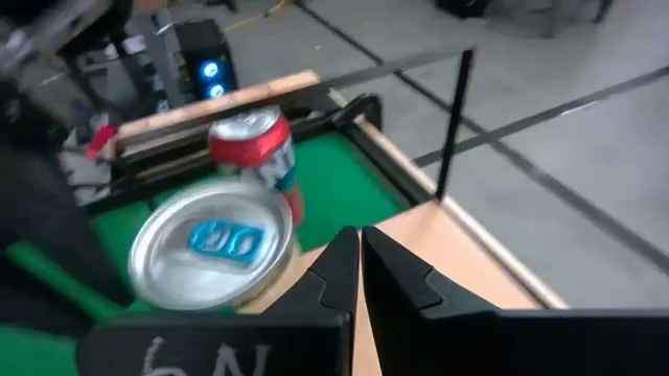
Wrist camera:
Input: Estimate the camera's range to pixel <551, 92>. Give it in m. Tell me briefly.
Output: Close to 2.02 m.
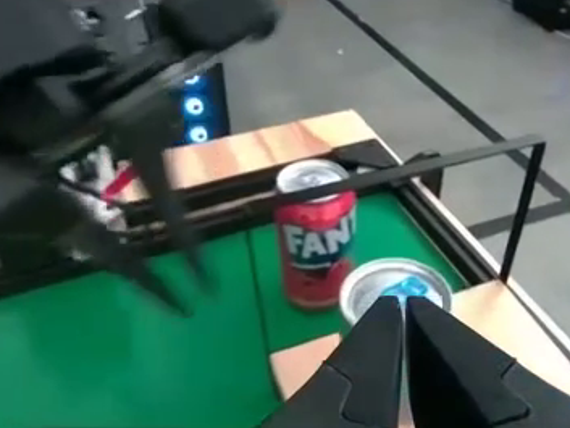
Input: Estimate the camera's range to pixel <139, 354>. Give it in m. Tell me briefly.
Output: Close to 0.45 m.
